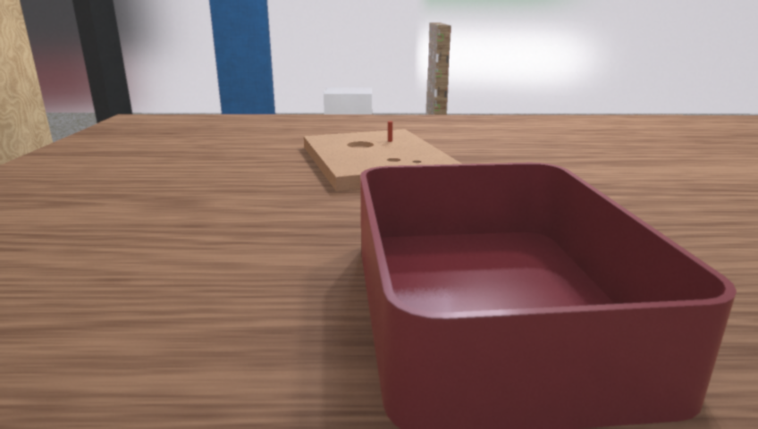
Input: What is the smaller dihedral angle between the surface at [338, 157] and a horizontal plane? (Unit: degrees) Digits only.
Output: 0
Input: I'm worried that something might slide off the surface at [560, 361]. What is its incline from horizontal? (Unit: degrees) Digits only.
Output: 90
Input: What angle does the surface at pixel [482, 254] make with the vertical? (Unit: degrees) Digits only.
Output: 90
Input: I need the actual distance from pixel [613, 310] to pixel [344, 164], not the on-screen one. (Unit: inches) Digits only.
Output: 14
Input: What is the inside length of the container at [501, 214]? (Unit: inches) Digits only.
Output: 7
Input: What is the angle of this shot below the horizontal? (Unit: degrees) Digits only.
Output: 22
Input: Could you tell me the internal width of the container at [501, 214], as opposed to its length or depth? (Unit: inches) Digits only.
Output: 5
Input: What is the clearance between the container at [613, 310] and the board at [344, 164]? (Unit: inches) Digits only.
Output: 4
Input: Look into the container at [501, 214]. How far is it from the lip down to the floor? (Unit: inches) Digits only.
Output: 2
